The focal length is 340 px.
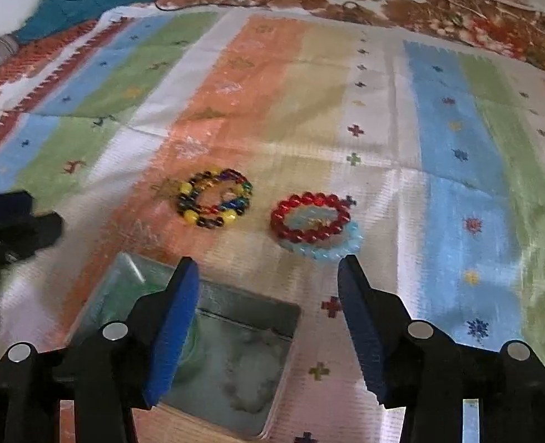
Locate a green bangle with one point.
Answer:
[192, 341]

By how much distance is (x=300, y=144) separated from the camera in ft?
1.288

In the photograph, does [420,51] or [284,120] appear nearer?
[284,120]

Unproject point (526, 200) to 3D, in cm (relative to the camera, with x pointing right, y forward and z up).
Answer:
(31.4, 33.9, 1.6)

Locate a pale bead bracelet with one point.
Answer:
[250,382]

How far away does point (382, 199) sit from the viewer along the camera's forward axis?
0.343 meters

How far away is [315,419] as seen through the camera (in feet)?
0.719

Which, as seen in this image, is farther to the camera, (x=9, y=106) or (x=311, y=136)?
(x=9, y=106)

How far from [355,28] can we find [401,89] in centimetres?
23.9

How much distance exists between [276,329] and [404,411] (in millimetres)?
117

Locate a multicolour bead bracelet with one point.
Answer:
[214,199]

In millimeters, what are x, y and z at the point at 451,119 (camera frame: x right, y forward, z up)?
(258, 428, 140)

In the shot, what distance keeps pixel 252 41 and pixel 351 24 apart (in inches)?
9.12

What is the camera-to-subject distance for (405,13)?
64.6 centimetres

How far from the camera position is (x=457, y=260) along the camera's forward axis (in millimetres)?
300

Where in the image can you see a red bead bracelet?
(311, 215)

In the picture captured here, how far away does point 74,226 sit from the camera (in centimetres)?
32.0

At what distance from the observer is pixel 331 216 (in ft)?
1.099

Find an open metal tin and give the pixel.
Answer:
[281, 371]

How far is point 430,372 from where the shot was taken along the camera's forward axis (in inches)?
2.56

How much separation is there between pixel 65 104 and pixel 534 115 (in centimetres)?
80.4

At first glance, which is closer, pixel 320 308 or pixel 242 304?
pixel 242 304
